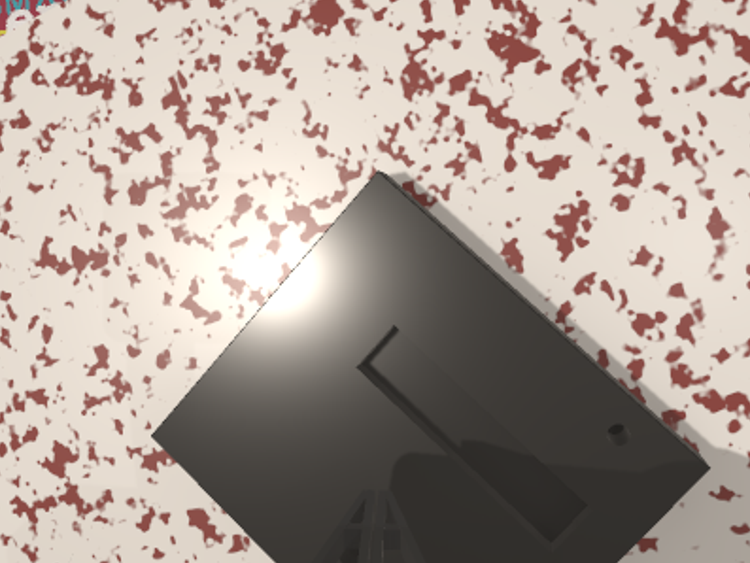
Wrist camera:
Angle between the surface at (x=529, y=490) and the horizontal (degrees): 0°
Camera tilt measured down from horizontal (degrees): 76°
